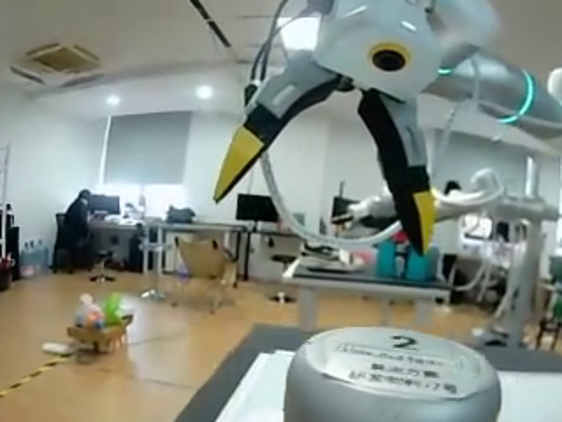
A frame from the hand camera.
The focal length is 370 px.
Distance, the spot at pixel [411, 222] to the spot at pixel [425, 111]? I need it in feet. About 15.8 feet apart.
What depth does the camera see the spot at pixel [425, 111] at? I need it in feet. 14.9 feet from the camera.
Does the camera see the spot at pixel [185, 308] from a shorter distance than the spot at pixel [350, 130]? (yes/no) Yes
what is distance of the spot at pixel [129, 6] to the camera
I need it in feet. About 8.5 feet.
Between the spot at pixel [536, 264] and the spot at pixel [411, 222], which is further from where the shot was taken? I'd go with the spot at pixel [536, 264].
